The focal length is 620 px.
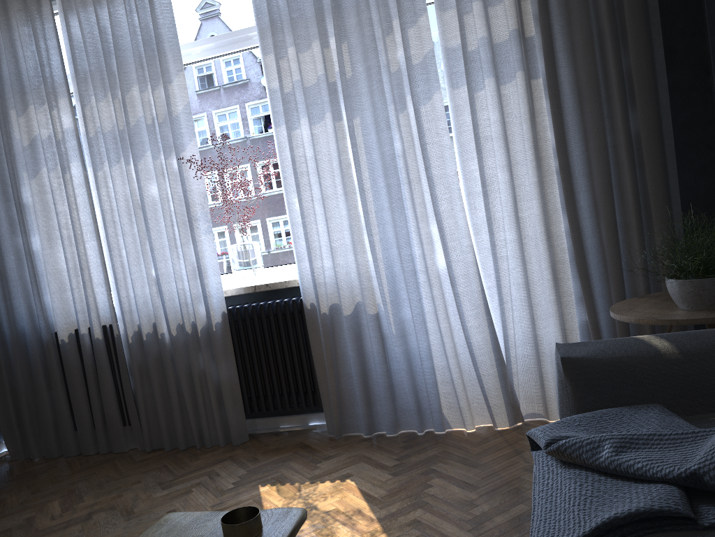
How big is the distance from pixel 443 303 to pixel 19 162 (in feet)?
8.33

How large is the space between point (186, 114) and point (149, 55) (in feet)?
1.13

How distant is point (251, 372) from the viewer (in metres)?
3.35

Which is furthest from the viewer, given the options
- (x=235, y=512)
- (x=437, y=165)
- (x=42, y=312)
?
(x=42, y=312)

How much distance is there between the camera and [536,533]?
1.36m

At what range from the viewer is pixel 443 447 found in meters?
2.84

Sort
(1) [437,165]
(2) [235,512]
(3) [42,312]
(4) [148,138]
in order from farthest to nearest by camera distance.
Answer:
(3) [42,312] → (4) [148,138] → (1) [437,165] → (2) [235,512]

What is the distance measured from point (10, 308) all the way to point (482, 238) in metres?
2.75

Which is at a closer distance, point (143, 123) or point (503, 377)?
point (503, 377)

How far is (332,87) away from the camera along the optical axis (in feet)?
9.81

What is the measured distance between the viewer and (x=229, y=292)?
3427 mm

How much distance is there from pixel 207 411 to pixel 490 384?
154 centimetres

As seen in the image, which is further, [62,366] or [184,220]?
[62,366]

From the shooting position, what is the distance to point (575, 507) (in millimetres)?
1323

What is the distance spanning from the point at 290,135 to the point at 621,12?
160 centimetres

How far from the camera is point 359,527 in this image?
2.21 metres

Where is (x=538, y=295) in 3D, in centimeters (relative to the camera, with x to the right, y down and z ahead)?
(84, 8, 289)

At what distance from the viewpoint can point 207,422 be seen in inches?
133

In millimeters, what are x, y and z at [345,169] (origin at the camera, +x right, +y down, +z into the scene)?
(-56, -530, 3019)

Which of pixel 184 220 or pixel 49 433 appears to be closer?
pixel 184 220

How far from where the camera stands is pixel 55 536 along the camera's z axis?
2.56 m

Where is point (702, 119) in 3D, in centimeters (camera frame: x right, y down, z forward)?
(158, -73, 283)

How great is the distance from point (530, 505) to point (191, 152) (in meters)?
2.34
